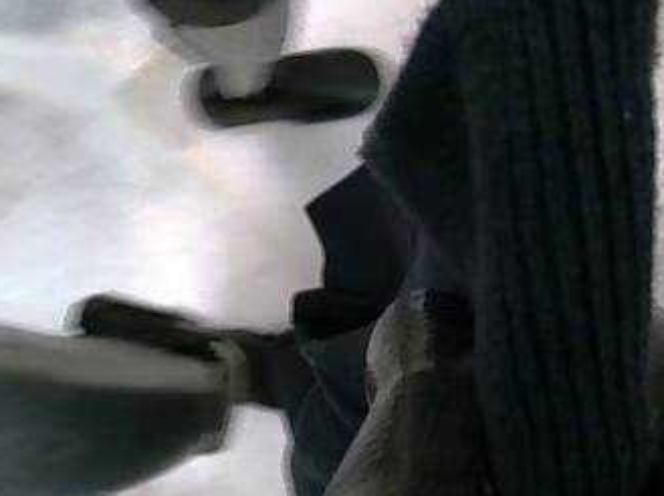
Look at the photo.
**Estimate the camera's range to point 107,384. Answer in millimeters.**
It's roughly 377 millimeters from the lens.

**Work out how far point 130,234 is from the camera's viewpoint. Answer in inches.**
Somewhere near 32.1 inches.

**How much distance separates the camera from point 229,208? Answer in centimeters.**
Around 80.4 centimeters.

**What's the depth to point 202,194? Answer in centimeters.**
Around 81.0 centimeters.

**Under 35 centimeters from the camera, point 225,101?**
No.

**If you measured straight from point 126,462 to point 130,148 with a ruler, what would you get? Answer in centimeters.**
Looks like 49.9 centimeters.

